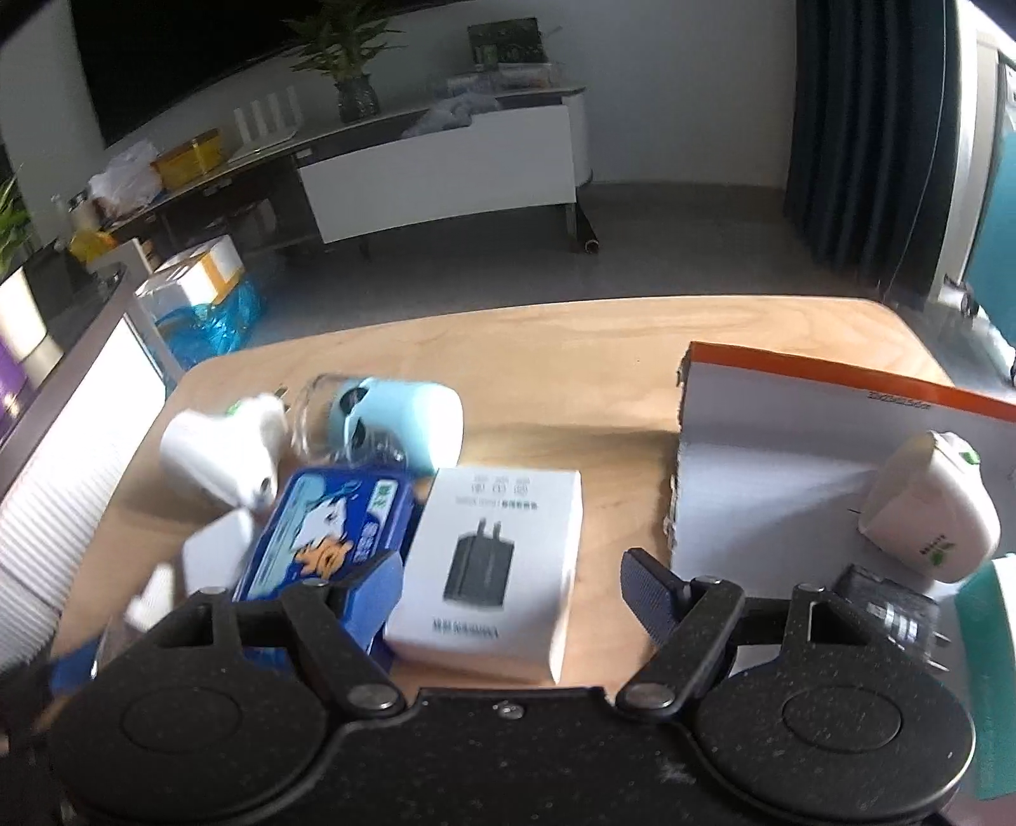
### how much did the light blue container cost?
can't tell from the photo

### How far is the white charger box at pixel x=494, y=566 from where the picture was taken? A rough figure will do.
about 0.15 meters

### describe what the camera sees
A black two-jaw gripper faces a wooden table with small boxes, white plug-in devices and a light blue container, with a desk and a dark curtain in the room behind.

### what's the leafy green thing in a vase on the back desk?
a potted plant

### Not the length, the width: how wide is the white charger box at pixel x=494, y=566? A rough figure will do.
about 0.06 meters

